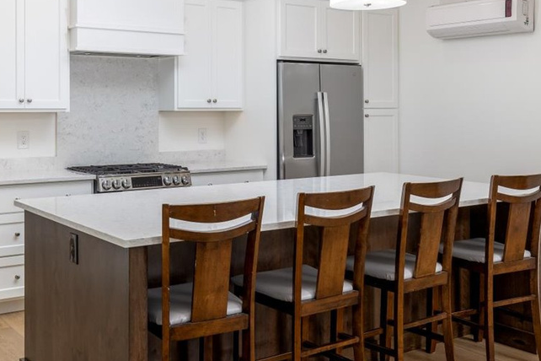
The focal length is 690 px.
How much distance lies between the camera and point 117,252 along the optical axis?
240 cm

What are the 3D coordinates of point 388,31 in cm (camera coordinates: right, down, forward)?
(102, -128, 610)

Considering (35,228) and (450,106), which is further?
(450,106)

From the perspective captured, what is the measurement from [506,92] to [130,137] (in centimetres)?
291

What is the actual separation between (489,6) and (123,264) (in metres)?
3.90

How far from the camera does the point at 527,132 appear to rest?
17.3 ft

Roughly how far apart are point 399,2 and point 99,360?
228 cm

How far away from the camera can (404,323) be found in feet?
11.2

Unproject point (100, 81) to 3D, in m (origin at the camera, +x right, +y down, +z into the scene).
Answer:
(-1.29, -0.75, 5.21)

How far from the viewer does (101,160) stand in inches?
207

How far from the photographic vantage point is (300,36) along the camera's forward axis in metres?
5.48

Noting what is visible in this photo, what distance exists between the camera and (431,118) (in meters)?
5.98

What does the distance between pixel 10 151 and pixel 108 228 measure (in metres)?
2.76

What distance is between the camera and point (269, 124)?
214 inches

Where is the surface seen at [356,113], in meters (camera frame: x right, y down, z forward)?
(0.70, -0.55, 5.79)

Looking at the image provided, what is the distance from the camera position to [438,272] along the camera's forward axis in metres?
3.20

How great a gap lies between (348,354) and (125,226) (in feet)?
5.18

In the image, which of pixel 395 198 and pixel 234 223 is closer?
pixel 234 223

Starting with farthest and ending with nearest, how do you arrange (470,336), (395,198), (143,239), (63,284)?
(470,336)
(395,198)
(63,284)
(143,239)

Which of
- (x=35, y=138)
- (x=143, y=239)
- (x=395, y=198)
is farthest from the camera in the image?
(x=35, y=138)

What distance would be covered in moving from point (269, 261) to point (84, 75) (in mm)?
2645

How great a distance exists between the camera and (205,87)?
5459 millimetres
